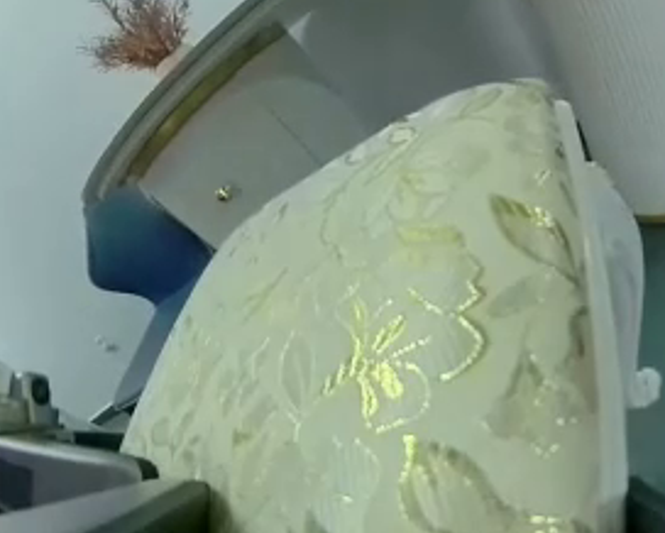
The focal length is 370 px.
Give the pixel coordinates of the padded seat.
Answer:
(414, 463)

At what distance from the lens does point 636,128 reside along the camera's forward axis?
52.5 centimetres

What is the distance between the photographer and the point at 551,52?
1.949 ft

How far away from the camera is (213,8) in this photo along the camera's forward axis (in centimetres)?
88.1

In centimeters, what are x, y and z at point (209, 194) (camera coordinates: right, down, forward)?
(-19.8, -11.5, 58.9)

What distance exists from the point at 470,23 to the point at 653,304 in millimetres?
799

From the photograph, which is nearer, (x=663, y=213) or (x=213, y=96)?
(x=213, y=96)

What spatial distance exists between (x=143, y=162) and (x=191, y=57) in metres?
0.22

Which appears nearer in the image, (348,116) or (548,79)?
(348,116)

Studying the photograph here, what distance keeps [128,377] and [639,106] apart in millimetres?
1350

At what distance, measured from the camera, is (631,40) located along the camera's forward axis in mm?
424

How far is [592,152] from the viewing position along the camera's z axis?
2.244 feet

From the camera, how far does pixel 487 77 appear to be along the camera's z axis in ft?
2.95

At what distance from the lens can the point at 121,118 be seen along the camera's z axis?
1.09 m

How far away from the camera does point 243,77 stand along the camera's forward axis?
1.744ft

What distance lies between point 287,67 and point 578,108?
567 millimetres

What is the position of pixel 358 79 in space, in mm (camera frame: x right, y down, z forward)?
(57, -507, 954)

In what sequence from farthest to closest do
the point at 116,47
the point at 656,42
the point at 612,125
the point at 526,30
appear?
the point at 526,30 > the point at 116,47 > the point at 612,125 > the point at 656,42
